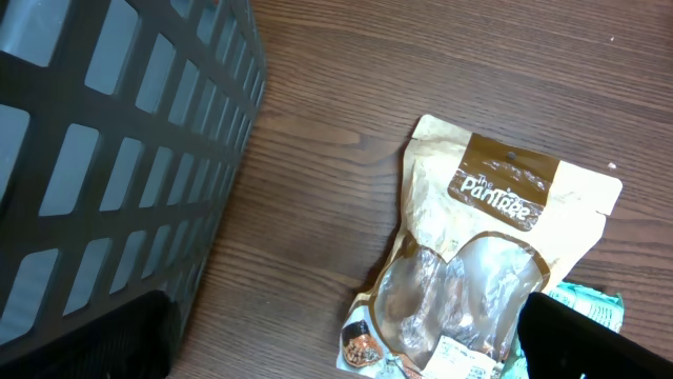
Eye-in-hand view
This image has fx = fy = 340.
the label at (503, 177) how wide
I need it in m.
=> 0.069 m
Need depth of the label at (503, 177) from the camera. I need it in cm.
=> 26.2 cm
